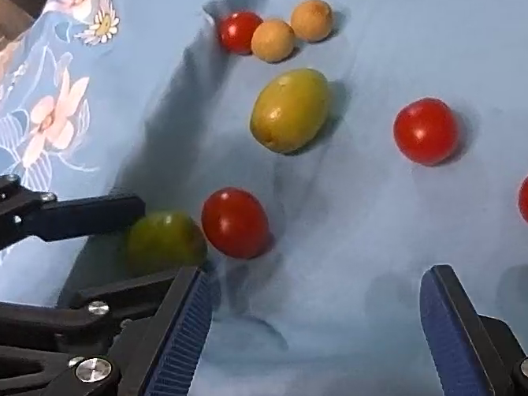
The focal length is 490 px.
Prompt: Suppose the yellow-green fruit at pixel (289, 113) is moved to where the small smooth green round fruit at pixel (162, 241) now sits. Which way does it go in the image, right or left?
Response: left

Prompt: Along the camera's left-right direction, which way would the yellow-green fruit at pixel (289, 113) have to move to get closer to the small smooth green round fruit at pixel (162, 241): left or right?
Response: left

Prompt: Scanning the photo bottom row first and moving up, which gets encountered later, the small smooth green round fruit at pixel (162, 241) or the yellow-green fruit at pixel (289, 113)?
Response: the yellow-green fruit

